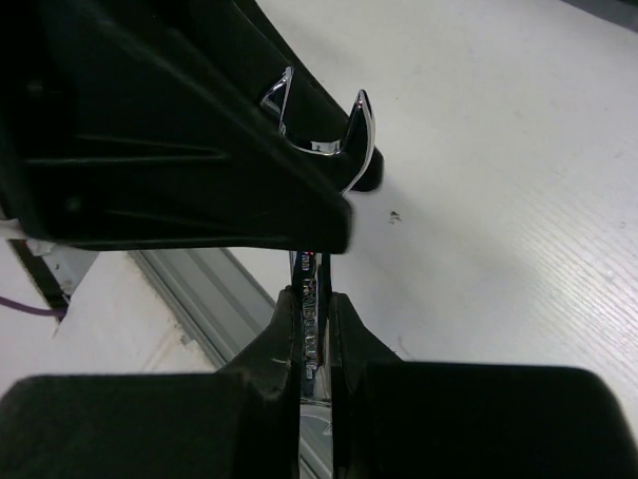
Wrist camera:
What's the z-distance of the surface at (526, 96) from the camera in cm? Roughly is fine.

About 27 cm from the camera.

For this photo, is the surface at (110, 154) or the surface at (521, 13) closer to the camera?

The nearer one is the surface at (110, 154).

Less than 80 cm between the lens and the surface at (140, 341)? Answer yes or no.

yes

